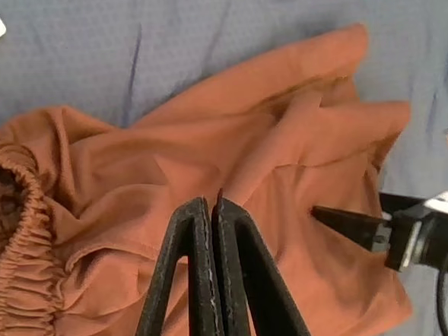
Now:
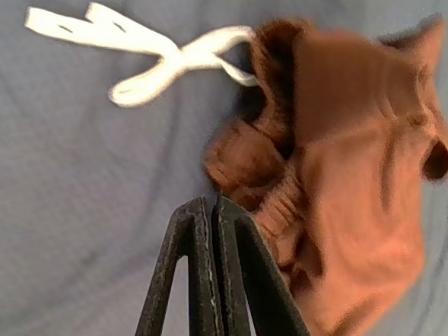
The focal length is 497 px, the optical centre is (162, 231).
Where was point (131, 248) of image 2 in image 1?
hidden
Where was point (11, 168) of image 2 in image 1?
hidden
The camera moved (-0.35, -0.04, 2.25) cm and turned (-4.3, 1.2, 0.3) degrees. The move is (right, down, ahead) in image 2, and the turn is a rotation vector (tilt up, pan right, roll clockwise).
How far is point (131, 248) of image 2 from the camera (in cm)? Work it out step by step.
In image 1: hidden, so can't triangulate
Depth by eye ≈ 35.0 cm
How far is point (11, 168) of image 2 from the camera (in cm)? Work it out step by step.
In image 1: hidden, so can't triangulate
Depth by eye ≈ 29.2 cm
